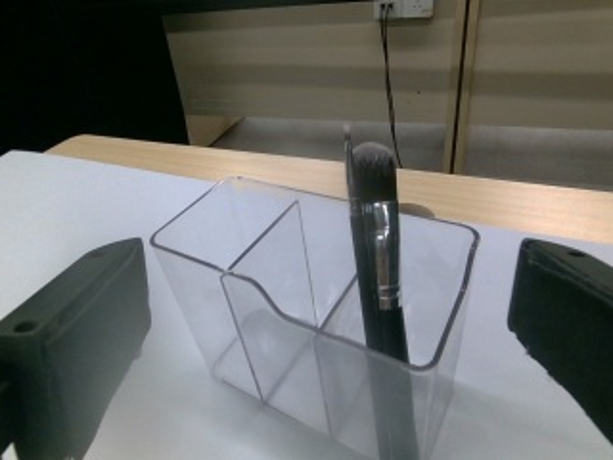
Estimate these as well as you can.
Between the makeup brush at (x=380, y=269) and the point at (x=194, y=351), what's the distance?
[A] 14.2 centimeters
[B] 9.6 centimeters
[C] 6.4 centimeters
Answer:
A
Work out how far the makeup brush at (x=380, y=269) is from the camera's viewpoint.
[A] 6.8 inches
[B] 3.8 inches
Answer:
A
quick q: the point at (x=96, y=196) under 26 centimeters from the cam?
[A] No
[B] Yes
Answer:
A
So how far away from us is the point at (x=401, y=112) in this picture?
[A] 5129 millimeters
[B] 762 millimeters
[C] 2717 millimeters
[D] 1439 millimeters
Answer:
D
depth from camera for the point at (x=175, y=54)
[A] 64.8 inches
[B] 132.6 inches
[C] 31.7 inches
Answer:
A
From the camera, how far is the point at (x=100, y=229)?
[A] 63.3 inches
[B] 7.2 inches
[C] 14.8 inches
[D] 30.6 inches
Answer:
C
